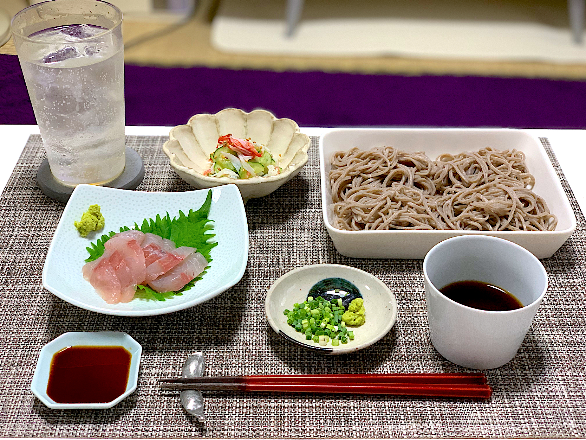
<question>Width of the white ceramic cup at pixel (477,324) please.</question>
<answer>80 mm.</answer>
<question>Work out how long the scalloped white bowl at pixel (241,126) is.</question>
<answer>132 mm.</answer>
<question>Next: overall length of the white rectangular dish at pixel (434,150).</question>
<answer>206 mm.</answer>
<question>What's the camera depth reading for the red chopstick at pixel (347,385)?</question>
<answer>600 mm.</answer>
